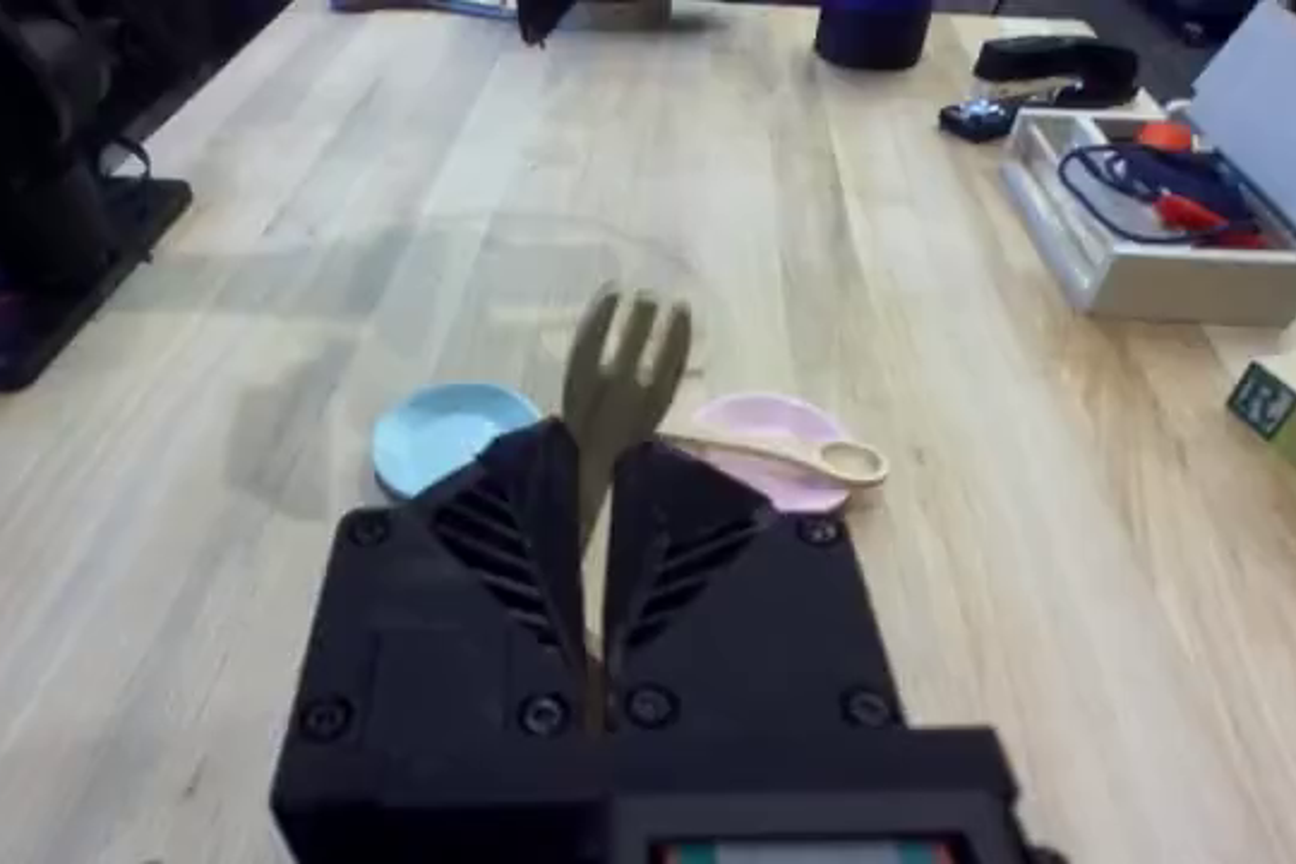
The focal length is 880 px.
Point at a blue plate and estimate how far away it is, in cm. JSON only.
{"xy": [440, 428], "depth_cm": 41.2}
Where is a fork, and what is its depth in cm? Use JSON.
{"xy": [615, 399], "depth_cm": 19.7}
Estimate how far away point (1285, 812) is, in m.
0.278
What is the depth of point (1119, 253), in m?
0.472
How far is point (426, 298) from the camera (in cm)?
50.8
